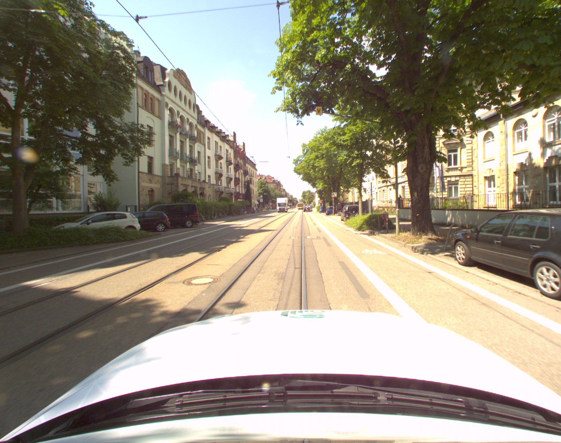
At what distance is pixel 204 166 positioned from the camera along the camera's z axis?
48989mm

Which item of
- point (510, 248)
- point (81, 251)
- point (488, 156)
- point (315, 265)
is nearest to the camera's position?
point (510, 248)

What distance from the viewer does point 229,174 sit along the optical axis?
202 feet

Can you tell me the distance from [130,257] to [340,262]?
6.83 metres

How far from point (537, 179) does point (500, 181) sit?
3148mm

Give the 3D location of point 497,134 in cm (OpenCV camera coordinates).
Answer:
(1647, -646, 1956)

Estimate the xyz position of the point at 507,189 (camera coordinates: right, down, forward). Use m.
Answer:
(16.36, -2.22, 18.76)

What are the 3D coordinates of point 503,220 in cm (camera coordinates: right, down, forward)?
(472, -2, 553)

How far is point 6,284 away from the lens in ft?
21.4

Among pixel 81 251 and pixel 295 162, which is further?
pixel 295 162

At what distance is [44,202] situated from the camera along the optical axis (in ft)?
60.8

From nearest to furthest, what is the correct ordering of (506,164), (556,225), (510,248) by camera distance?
(556,225) < (510,248) < (506,164)

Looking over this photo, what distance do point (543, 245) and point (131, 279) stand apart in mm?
8034

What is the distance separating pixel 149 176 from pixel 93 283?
2865cm

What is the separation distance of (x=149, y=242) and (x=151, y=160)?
72.5 feet

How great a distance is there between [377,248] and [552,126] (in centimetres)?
1561

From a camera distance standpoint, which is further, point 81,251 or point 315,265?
point 81,251

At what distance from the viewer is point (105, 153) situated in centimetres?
1539

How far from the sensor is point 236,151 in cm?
7193

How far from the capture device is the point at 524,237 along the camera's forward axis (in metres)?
4.97

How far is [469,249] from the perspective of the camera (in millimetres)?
6495

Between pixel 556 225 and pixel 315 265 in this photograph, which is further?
pixel 315 265

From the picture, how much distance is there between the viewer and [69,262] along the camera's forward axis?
29.9 ft
